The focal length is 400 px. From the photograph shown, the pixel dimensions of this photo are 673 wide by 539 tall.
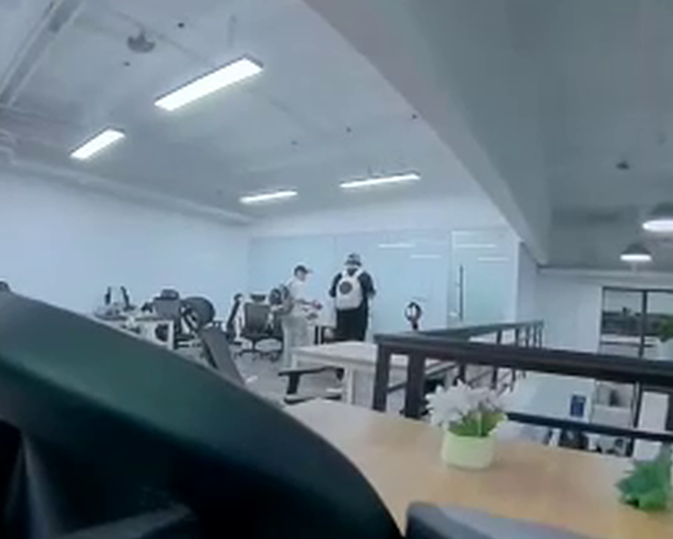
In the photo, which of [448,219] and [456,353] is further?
[448,219]

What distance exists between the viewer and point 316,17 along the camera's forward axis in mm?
3105

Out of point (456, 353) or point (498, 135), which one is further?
point (498, 135)

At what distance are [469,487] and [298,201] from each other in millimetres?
5982

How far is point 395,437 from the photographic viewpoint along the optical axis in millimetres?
1082

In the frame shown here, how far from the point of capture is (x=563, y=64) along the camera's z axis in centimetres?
307.4

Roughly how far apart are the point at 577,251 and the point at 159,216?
6.94 metres

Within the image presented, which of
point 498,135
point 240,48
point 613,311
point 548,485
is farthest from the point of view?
point 613,311

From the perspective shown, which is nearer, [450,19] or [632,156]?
[450,19]

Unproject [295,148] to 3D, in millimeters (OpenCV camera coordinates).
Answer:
(-621, -1880, 6006)

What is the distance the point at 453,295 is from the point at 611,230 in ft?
9.80

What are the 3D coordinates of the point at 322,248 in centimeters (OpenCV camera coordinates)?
(-22.7, -33.4, 620.4)

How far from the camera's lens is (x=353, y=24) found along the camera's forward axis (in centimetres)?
139.3

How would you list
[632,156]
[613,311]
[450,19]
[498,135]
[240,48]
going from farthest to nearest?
[613,311] → [632,156] → [240,48] → [498,135] → [450,19]

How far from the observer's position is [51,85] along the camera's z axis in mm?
3716

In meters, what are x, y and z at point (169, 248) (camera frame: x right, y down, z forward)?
(-2.858, -0.389, 6.458)

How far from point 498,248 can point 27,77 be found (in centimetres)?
595.8

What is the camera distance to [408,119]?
4.93 meters

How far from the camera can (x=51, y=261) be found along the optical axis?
5038 mm

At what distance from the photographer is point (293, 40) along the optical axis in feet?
11.23

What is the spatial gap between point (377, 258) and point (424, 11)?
4384mm

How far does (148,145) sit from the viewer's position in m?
5.75

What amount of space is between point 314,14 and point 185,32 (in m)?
1.17
